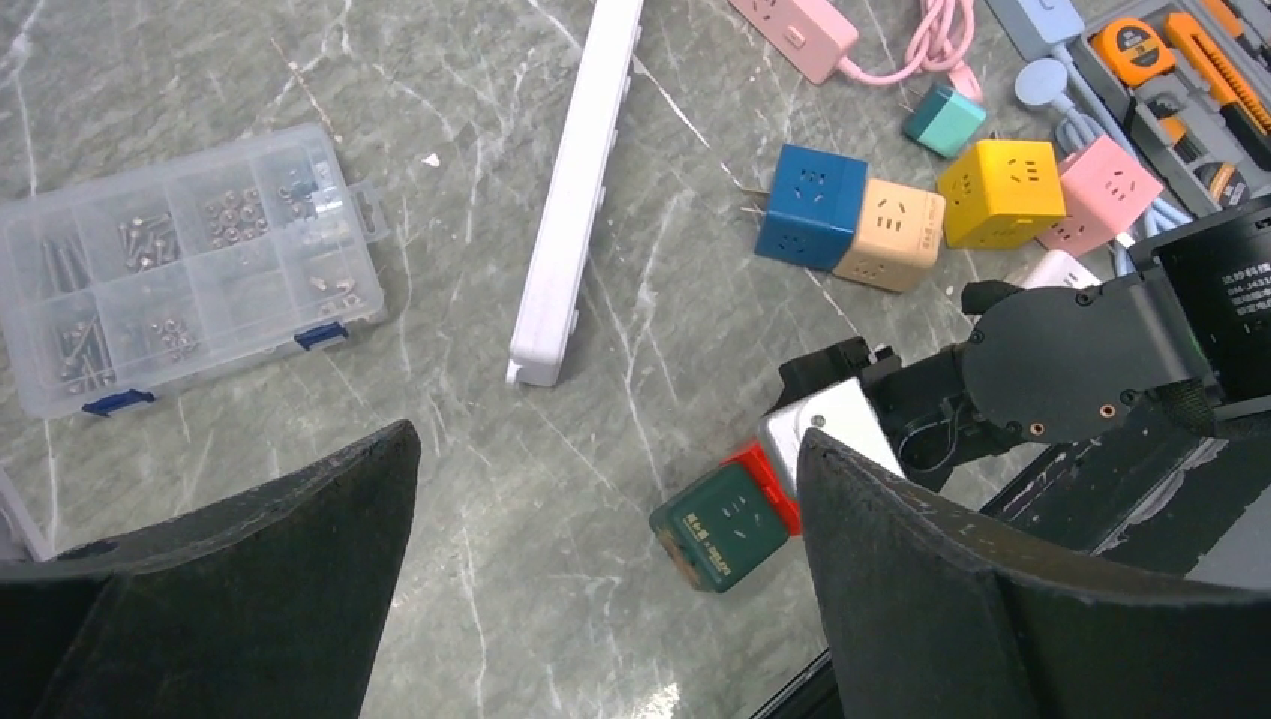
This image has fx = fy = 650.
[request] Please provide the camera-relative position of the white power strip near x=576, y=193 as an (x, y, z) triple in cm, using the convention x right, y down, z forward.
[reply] (-3.5, -10.2, 38.9)
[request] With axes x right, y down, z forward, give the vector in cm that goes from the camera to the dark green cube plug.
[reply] (4.8, 9.2, 37.0)
